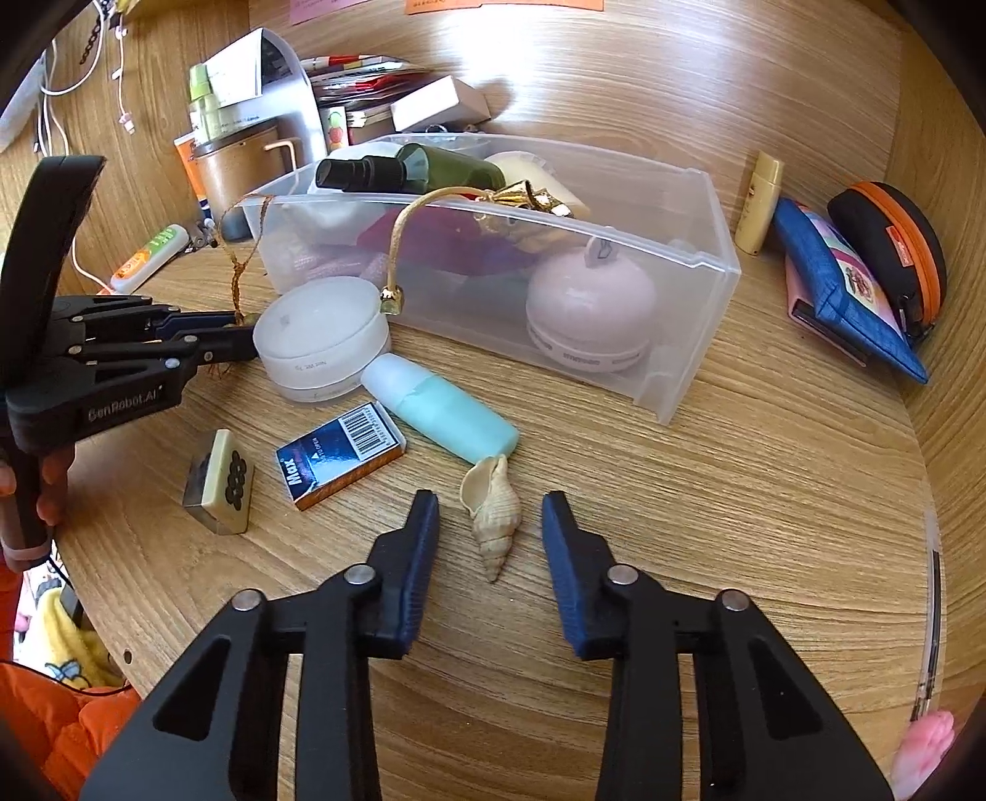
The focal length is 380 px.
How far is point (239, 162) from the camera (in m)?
0.24
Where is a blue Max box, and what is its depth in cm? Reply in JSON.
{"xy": [339, 452], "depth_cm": 13.8}
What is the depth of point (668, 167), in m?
0.19
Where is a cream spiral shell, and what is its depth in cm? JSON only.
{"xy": [491, 518], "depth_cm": 11.5}
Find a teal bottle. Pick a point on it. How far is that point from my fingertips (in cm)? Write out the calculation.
Where the fingertips would meet: pixel (490, 514), depth ≈ 12.9 cm
Teal bottle: pixel (442, 412), depth ≈ 14.2 cm
Forward = object depth - fingertip depth = 14.2 - 12.9 = 1.3 cm
Right of the fingertips ≈ -1.8 cm
Down from the fingertips ≈ -3.5 cm
Distance = sqrt(forward^2 + right^2 + down^2) = sqrt(1.3^2 + (-1.8)^2 + (-3.5)^2) = 4.1 cm
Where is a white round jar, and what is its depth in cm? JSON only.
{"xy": [319, 346], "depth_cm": 14.4}
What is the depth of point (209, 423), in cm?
15.5
